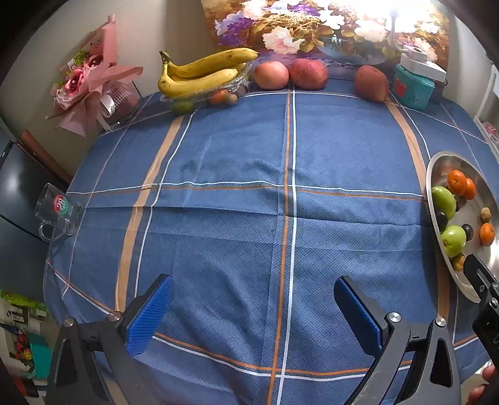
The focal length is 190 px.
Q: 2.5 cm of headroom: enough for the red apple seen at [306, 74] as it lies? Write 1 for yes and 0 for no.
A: 0
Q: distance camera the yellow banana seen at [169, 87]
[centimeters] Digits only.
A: 29.0
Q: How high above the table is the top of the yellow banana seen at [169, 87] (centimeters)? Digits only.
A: 8.0
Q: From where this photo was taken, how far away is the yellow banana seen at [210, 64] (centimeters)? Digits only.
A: 27.6
